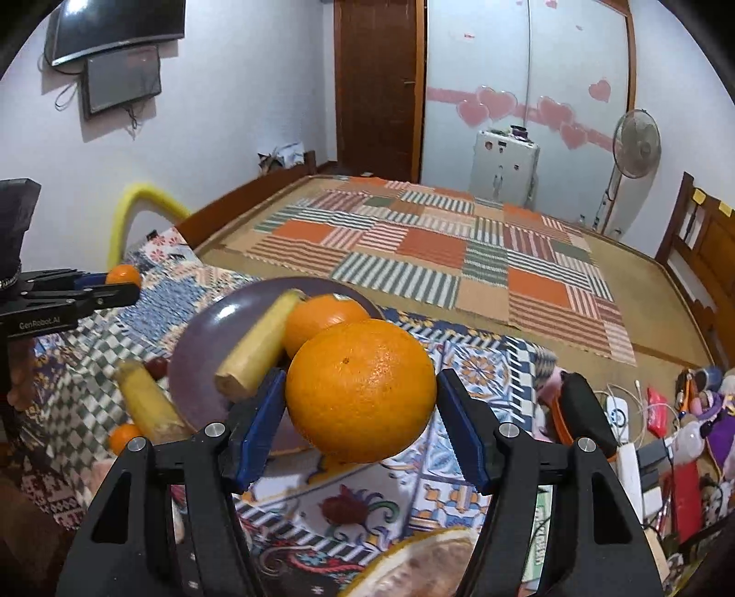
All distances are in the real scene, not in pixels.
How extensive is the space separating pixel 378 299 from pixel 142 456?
0.550m

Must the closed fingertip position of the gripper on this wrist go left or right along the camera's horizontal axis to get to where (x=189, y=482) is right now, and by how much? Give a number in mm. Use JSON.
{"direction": "left", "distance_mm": 42}

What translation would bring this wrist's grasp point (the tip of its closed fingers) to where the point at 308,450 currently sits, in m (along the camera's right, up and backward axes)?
(-0.037, -0.066, -0.050)

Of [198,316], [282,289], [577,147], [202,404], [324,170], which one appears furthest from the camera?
[324,170]

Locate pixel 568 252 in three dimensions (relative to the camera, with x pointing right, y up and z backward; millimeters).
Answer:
(718, 179, -771)

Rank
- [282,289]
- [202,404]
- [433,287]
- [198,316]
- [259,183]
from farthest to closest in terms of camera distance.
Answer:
1. [259,183]
2. [433,287]
3. [282,289]
4. [198,316]
5. [202,404]

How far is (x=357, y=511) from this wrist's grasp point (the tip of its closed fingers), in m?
0.087

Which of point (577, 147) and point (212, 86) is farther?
point (577, 147)

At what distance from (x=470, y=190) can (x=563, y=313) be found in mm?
1222

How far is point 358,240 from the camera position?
2.573ft

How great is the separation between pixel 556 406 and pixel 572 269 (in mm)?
586

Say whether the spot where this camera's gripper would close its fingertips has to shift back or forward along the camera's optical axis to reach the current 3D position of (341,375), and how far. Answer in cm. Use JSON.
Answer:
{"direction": "back", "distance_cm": 3.1}

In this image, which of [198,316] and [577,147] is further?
[577,147]

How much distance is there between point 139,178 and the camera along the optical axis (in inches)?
36.70

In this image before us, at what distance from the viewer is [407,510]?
145 mm

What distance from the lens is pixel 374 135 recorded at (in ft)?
7.614

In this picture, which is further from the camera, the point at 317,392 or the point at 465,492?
the point at 465,492

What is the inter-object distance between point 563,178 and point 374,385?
2.110m

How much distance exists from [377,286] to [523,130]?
1.467 metres

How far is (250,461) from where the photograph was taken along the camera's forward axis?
68mm

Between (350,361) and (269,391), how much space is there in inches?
1.25

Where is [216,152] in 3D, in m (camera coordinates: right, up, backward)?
(-0.843, 0.894, -1.342)

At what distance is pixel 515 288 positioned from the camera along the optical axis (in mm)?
619

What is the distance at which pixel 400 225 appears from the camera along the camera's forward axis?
85.2 centimetres

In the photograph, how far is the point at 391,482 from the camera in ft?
0.531

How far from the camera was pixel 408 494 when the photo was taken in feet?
0.506

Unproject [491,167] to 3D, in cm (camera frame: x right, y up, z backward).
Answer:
(74.9, 77.7, -135.4)
